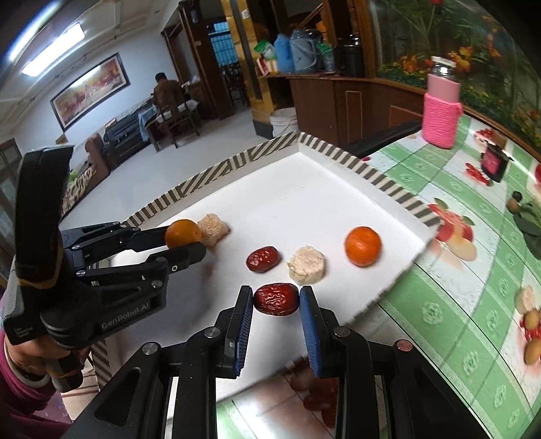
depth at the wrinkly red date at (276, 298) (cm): 11
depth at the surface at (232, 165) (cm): 25
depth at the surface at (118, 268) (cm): 11
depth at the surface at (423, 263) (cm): 16
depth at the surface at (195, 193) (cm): 25
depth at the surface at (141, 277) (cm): 11
